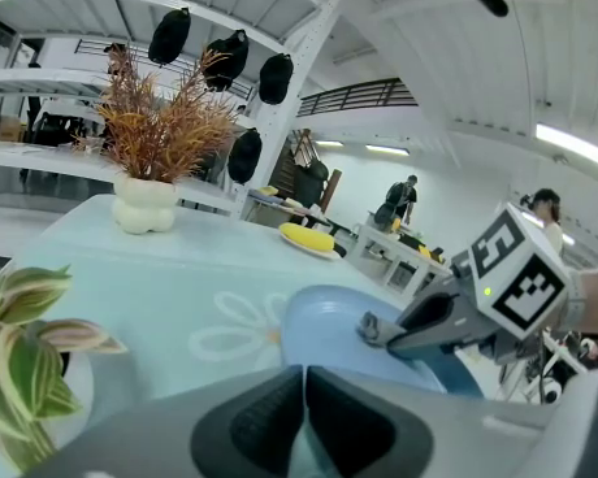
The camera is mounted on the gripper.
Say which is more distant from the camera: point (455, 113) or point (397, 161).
Point (397, 161)

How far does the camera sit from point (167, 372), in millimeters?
100 millimeters

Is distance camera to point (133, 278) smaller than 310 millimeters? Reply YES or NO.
YES

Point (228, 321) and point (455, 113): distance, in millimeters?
3783 millimeters

